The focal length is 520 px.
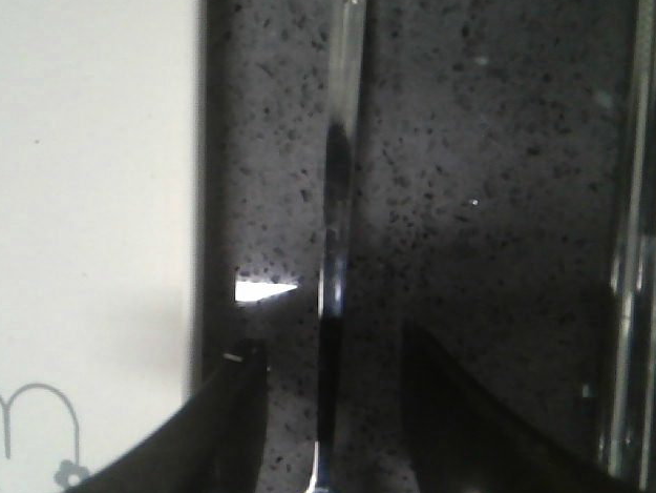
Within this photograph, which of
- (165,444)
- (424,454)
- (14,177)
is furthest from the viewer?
(14,177)

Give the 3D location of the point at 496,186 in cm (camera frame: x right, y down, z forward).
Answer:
(4.1, -1.5, 12.6)

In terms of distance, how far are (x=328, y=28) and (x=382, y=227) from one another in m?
0.051

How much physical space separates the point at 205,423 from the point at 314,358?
0.195 feet

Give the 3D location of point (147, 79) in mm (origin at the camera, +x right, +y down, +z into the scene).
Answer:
(-47, -43, 134)

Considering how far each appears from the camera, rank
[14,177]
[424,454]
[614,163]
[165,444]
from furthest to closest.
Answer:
[14,177] → [614,163] → [424,454] → [165,444]

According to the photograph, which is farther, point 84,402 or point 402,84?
point 84,402

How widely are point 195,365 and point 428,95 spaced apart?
9.1cm

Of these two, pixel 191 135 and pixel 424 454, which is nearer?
pixel 424 454

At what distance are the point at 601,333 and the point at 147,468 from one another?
107mm

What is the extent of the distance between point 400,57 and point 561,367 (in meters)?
0.085

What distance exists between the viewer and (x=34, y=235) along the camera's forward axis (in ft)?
0.473

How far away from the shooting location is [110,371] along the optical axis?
0.145m

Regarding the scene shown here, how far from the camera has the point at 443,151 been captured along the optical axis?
0.127m

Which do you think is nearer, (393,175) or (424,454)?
(424,454)

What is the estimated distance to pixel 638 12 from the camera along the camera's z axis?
117mm

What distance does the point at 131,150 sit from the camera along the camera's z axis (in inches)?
5.39

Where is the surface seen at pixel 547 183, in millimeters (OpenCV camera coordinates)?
(53, -15, 124)

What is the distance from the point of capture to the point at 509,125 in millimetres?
124

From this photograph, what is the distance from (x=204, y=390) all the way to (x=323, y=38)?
0.288ft

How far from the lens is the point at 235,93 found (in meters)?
0.133

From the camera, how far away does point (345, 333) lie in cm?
13.5

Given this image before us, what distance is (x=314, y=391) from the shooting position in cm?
13.8
